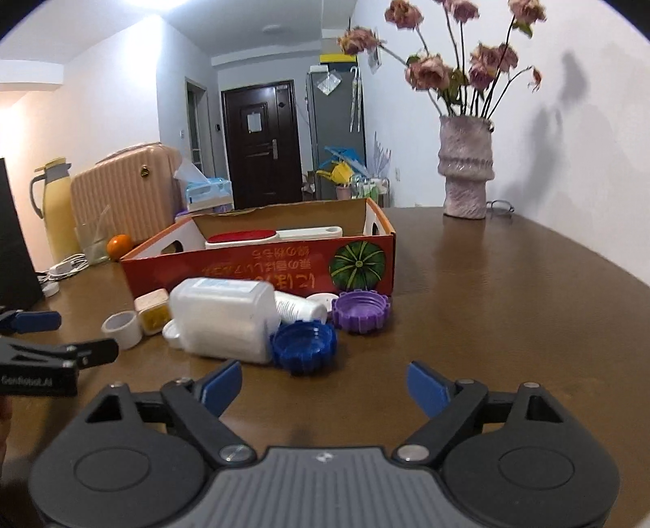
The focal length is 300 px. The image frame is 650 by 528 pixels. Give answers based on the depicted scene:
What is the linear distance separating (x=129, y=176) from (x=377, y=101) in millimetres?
2191

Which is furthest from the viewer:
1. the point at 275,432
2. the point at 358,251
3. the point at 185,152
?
the point at 185,152

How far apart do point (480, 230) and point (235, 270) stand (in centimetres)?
47.3

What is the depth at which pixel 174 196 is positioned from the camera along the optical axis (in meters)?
0.623

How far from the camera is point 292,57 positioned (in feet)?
12.016

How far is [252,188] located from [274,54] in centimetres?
227.0

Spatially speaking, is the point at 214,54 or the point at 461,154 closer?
the point at 461,154

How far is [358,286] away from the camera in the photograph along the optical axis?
1.048 ft

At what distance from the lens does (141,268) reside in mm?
321

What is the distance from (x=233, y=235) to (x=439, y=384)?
0.466 m

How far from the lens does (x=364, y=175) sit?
2.353 meters

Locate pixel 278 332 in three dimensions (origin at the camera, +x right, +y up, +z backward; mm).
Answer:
(-39, -31, -240)

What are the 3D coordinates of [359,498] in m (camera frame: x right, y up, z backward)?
(0.006, -0.036, -0.043)

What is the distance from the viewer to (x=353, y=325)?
261mm

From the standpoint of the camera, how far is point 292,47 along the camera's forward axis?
11.229ft

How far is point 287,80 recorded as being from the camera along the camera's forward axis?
3.851 meters

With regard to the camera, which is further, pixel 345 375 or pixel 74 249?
pixel 74 249

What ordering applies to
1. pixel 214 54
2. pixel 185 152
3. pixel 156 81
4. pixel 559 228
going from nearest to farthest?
pixel 559 228
pixel 156 81
pixel 185 152
pixel 214 54

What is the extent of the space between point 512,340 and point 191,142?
12.820 feet

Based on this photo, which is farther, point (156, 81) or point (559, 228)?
point (156, 81)

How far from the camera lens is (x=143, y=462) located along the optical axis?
46 mm

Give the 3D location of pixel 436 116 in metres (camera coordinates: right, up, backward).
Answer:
(0.499, 0.800, -1.135)

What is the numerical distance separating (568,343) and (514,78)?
0.736 metres
